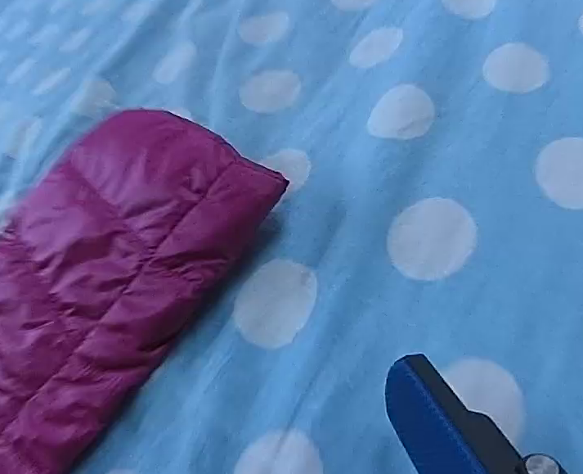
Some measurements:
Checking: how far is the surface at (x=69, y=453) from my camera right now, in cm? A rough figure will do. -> 16 centimeters
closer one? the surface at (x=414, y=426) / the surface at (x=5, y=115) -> The surface at (x=414, y=426)
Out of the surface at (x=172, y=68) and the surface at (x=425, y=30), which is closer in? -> The surface at (x=425, y=30)
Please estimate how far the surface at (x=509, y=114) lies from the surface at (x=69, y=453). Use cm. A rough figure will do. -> 21 centimeters
